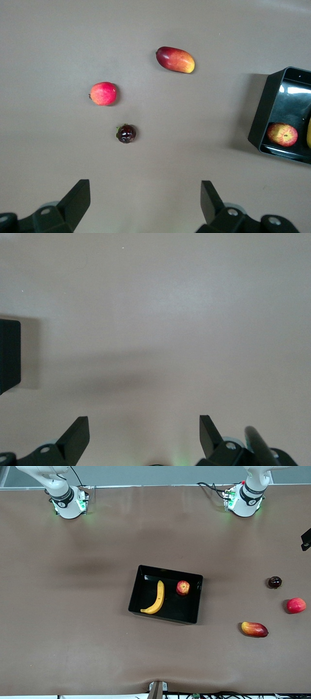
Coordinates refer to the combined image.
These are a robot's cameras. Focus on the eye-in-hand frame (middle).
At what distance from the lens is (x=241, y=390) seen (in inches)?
26.65

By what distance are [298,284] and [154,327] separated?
0.50m

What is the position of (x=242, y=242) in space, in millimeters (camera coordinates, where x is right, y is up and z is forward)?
(278, 351, 605)

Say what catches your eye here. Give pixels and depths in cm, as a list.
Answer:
- box (9, 354): 59.6 cm

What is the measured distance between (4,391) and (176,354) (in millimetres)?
567

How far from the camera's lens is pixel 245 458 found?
0.328 feet

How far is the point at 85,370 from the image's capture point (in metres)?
0.67

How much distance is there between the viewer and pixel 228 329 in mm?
646

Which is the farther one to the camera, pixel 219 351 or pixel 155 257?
pixel 219 351

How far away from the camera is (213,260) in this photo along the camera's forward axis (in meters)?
0.61

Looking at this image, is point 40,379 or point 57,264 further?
point 40,379

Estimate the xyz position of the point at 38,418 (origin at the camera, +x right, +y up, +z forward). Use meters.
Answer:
(-0.440, -0.255, 0.694)

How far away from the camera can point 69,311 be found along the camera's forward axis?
63.8 cm

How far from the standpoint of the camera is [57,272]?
620mm

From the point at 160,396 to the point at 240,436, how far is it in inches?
13.49

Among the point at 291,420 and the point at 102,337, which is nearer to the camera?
the point at 102,337

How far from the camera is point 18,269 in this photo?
0.62 meters

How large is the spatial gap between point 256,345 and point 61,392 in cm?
71.4
